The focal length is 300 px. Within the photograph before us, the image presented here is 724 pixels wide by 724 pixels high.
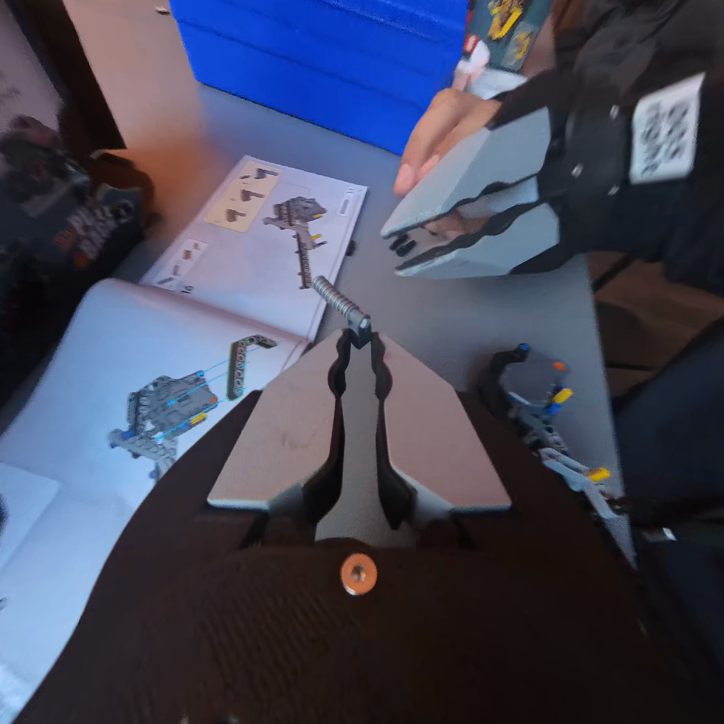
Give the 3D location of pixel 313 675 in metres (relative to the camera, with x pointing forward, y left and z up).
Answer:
(0.040, 0.006, -0.041)

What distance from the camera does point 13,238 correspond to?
0.150 m

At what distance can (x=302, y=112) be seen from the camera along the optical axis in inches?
13.86

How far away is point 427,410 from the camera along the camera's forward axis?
0.088 m

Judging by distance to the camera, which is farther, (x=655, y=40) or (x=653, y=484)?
(x=655, y=40)

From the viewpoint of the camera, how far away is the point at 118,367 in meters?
0.164

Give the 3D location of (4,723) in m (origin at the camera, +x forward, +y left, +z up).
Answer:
(0.115, 0.135, -0.137)

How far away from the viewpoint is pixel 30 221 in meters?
0.156

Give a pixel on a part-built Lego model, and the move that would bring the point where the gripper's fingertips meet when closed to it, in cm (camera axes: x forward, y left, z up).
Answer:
(544, 407), offset (3.3, -11.1, -4.3)

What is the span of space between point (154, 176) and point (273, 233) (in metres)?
0.123

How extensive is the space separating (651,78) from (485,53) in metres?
0.611

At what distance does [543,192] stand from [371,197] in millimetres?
182

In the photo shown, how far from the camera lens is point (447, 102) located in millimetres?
152

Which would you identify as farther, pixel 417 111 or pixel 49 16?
pixel 417 111

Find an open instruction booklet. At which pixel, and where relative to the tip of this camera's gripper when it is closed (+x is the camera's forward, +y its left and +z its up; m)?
[250,235], offset (0.103, 0.093, 0.092)

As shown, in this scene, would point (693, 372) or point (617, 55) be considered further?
point (617, 55)

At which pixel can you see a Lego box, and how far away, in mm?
(503, 31), 533 mm

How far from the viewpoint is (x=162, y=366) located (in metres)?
0.165

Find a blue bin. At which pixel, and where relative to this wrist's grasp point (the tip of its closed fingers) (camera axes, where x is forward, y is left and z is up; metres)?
[313, 59], offset (0.151, 0.048, 0.288)

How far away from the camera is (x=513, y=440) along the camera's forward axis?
7.9 centimetres

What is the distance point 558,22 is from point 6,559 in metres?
2.226

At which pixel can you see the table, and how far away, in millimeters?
[450,325], 246 millimeters
